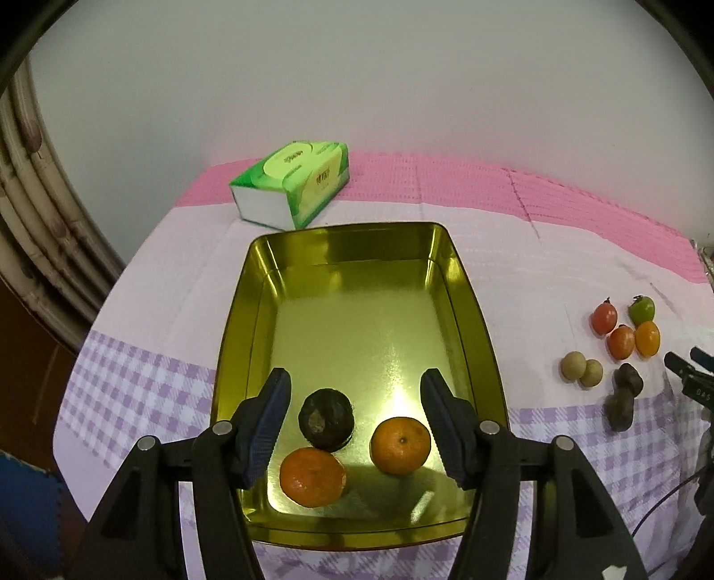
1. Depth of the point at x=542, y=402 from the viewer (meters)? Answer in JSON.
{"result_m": 0.177}
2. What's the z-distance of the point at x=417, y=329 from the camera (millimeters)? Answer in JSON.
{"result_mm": 225}
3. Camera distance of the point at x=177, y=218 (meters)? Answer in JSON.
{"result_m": 0.362}
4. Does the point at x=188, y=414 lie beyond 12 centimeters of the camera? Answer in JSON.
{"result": true}
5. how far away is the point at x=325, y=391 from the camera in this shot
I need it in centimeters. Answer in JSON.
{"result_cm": 17.1}
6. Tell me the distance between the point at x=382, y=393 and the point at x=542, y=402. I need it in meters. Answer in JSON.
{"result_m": 0.135}
